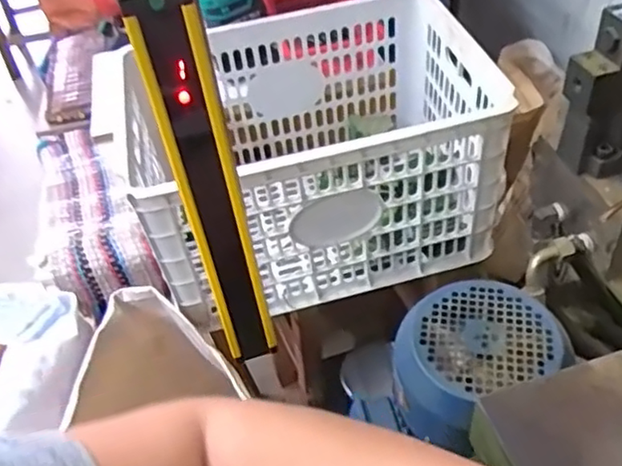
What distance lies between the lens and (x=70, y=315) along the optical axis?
100.6 cm

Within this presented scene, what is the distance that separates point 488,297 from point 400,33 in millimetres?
501

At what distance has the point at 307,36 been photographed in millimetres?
984

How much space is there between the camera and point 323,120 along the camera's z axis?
1.11 metres

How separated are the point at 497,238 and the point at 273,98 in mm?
456

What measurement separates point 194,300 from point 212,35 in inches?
15.94

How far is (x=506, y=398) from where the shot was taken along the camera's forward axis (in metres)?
0.43

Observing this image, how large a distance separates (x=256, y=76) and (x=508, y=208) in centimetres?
47.8

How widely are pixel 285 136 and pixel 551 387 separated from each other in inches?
30.00

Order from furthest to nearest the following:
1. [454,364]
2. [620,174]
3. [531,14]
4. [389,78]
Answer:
1. [531,14]
2. [389,78]
3. [620,174]
4. [454,364]

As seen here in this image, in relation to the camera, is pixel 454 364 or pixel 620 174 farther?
pixel 620 174

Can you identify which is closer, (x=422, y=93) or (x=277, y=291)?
(x=277, y=291)

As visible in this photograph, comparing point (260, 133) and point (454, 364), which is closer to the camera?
point (454, 364)

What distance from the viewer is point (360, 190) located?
2.584 feet

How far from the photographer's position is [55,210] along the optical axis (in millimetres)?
1170

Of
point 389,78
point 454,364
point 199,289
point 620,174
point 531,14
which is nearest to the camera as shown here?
point 454,364

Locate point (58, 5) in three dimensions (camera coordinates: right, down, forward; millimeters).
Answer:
(-1003, -903, 2469)

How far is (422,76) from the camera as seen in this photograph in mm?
1035

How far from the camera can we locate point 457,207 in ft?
2.81

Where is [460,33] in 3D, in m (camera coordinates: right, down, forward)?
(0.212, -0.283, 0.870)

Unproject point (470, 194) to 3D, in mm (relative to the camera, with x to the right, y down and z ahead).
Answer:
(218, -52, 841)

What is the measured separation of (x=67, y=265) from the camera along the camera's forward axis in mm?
1049

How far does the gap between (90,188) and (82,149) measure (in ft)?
0.50
